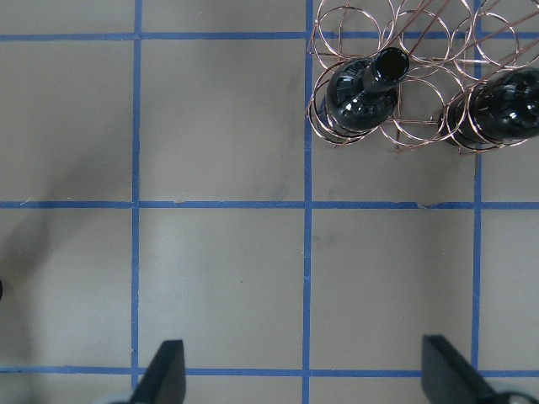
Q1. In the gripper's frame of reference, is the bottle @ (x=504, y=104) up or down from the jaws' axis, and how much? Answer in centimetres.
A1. up by 13.4 centimetres

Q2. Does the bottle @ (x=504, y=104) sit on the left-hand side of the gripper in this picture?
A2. nope

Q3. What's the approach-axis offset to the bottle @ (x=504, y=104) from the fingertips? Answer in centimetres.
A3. 24.0 centimetres

